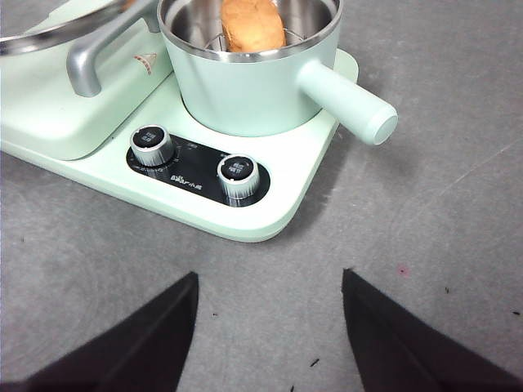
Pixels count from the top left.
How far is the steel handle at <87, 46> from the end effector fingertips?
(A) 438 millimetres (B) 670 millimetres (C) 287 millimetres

(C)

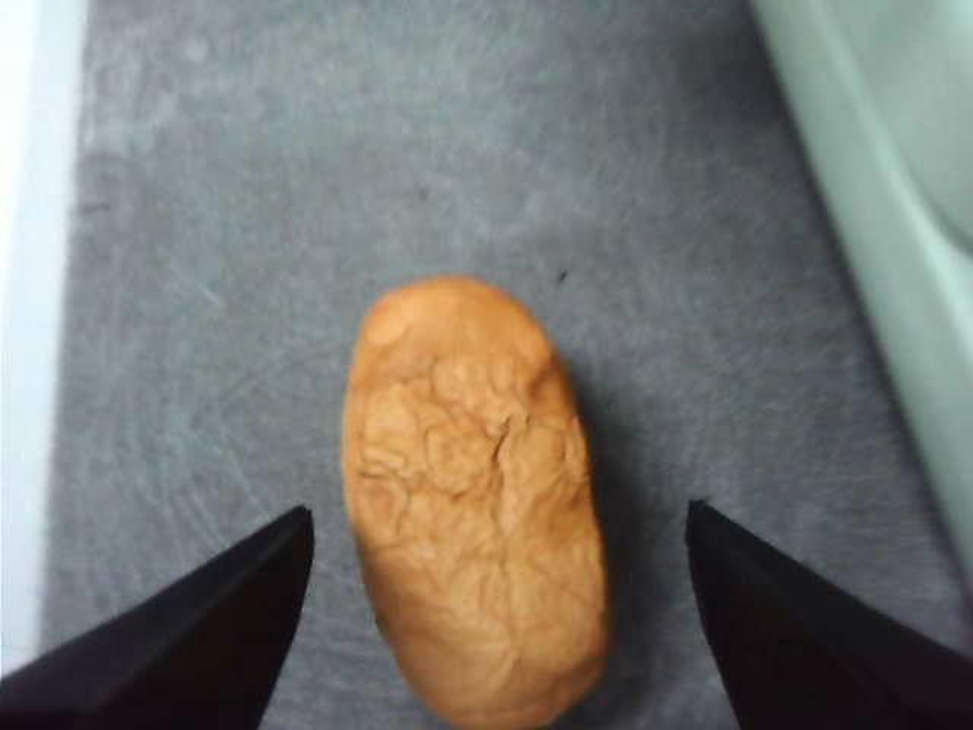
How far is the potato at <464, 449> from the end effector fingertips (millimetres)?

17 millimetres

